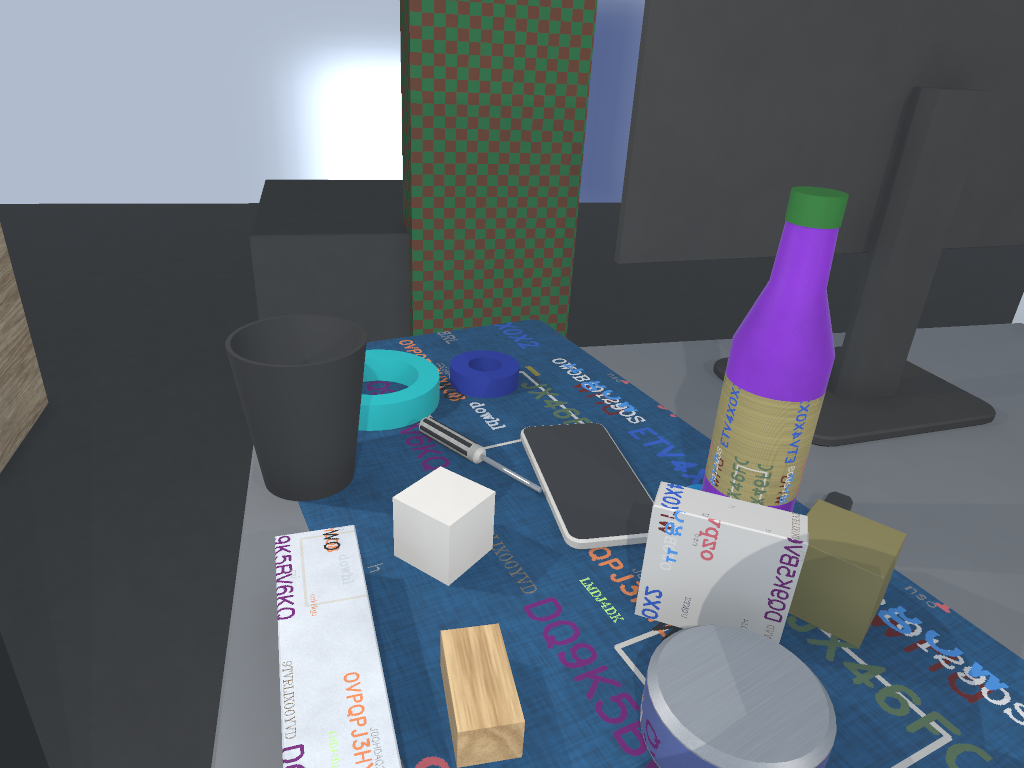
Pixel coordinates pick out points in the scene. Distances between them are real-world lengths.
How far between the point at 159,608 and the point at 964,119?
5.006 feet

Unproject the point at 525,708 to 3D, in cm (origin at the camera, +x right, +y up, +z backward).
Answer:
(0.7, -16.2, -35.4)

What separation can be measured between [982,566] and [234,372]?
20.04 inches

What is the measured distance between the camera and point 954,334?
2.845 ft

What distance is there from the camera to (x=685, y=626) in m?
0.405

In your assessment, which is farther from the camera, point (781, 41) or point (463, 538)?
point (781, 41)

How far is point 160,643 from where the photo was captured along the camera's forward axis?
1.350 m

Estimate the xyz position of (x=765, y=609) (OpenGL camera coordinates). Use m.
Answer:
(0.136, -0.121, -0.382)

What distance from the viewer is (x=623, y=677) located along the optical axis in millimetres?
374

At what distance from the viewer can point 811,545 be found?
0.400 meters

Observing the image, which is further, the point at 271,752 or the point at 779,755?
the point at 271,752

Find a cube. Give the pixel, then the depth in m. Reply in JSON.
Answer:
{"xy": [844, 571], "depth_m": 0.392}

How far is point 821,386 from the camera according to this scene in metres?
0.421

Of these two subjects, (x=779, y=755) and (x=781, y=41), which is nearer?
(x=779, y=755)

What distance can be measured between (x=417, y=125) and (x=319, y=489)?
1.307m

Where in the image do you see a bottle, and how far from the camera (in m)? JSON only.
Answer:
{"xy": [779, 363], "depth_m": 0.410}

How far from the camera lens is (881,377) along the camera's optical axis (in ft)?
2.174

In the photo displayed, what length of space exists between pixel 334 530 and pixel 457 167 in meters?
1.404

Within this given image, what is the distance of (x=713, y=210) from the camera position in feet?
1.832
